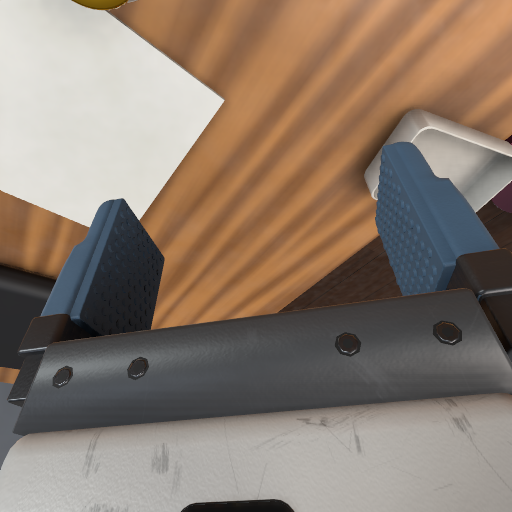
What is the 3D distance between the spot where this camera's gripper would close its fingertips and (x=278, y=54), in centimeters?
18.2

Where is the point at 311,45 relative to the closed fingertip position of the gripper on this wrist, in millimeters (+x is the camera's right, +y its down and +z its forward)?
(42, -141, 114)

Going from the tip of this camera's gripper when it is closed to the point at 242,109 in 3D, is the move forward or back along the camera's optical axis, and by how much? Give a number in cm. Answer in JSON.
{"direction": "forward", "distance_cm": 15.0}

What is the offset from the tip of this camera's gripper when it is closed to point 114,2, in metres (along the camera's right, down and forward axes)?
(-0.062, -0.092, 0.010)

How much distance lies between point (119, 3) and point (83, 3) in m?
0.016

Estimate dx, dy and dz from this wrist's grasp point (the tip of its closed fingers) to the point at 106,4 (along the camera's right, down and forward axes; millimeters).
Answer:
(-65, -92, 11)

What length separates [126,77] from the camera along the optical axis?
0.255 meters

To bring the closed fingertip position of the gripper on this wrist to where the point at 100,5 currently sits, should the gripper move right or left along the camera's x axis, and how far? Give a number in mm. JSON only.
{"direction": "left", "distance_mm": 68}

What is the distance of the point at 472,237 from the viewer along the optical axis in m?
0.078

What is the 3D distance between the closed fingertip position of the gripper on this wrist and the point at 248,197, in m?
0.230

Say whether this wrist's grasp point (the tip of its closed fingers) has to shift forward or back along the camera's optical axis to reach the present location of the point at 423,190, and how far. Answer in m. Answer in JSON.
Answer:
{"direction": "back", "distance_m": 0.039}

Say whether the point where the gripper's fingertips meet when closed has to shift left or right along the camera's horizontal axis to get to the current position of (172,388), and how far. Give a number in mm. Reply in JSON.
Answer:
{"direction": "left", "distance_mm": 16}

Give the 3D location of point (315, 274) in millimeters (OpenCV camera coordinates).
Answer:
(86, 27, 468)

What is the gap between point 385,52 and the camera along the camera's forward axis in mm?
249

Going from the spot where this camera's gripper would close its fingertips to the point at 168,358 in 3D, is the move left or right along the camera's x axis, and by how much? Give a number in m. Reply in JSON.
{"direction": "left", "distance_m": 0.018}

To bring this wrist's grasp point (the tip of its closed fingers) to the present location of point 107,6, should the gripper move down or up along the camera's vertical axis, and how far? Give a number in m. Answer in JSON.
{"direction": "up", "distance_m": 0.091}

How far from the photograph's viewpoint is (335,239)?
0.411m

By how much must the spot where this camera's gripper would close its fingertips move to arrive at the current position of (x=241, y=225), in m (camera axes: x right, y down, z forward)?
(-0.018, -0.018, 0.258)
